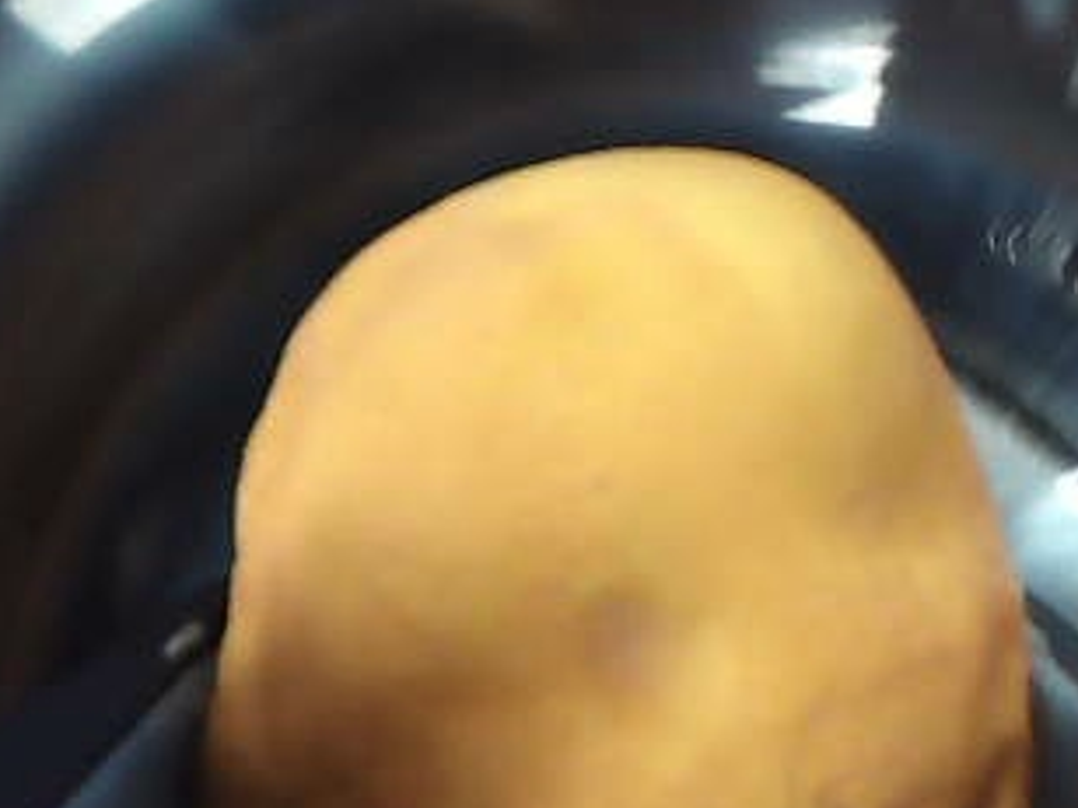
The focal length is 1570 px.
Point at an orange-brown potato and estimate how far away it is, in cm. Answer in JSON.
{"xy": [621, 715], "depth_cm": 9.0}
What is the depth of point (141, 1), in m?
0.173
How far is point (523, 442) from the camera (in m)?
0.095
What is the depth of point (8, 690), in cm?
19.2
